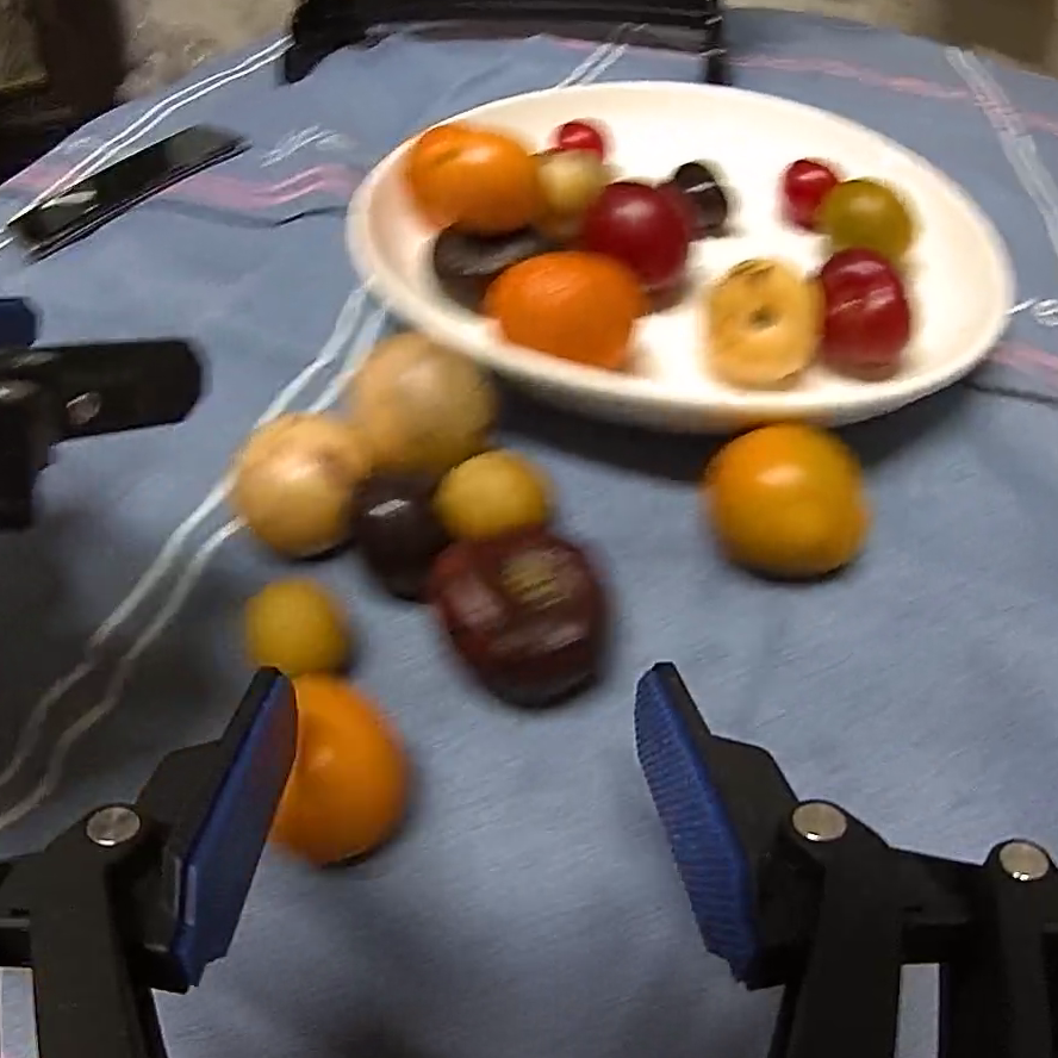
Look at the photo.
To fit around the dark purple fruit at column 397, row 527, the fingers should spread 0.9 inches.
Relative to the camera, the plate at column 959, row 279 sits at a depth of 9.0 inches.
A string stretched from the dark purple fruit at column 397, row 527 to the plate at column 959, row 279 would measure 9.1 inches.
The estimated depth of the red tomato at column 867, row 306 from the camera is 7.6 inches.
